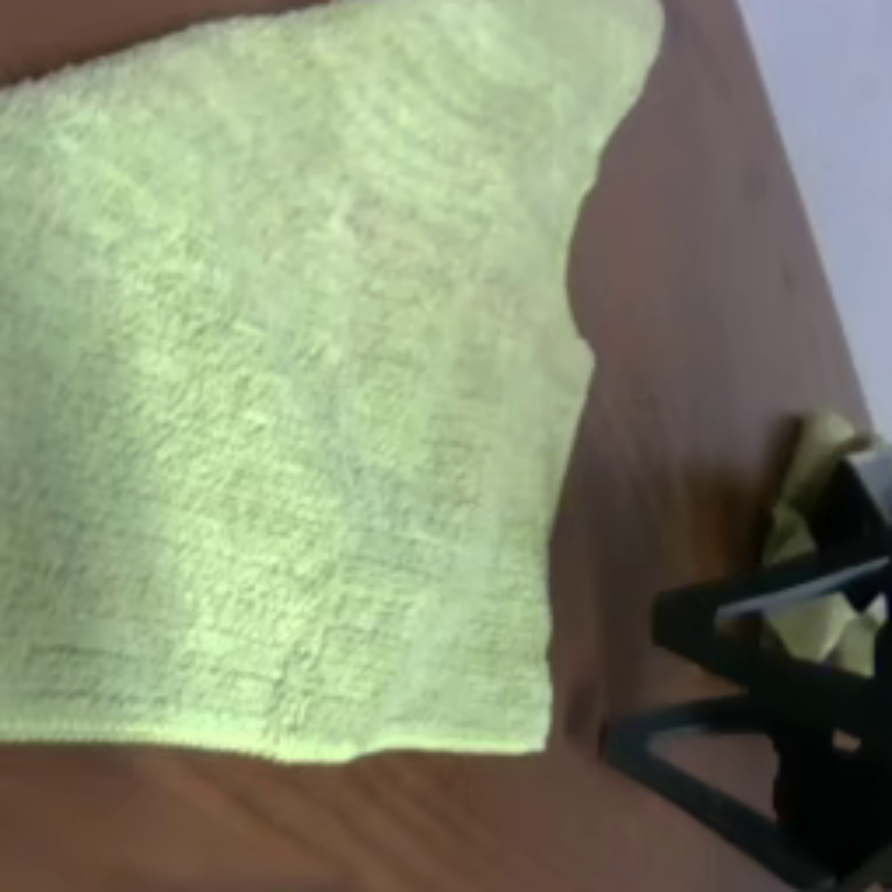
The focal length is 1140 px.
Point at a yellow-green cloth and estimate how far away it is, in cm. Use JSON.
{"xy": [89, 390], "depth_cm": 18.7}
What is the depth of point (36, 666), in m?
0.18
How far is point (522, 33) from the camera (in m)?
0.31
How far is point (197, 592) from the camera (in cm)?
21.0
